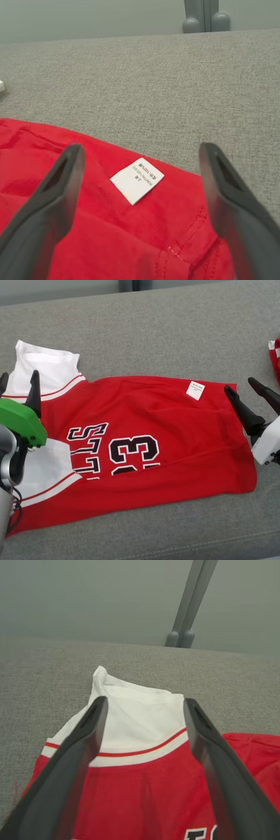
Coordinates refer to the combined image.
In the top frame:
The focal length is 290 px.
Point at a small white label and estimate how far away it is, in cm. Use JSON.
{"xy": [138, 180], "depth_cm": 19.8}
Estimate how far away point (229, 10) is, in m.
0.558
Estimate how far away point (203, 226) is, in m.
0.169
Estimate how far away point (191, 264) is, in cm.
15.6
